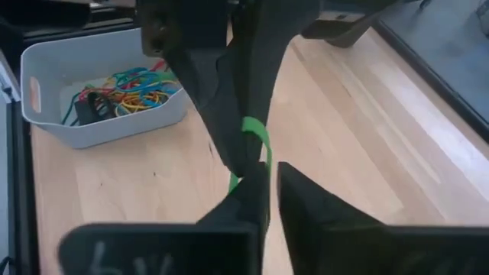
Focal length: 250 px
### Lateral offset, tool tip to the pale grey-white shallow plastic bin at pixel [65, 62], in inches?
Left 10.8 in

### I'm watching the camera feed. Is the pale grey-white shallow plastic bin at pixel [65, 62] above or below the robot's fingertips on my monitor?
Above

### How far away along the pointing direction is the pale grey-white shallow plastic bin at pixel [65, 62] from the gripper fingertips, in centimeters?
28.6 cm

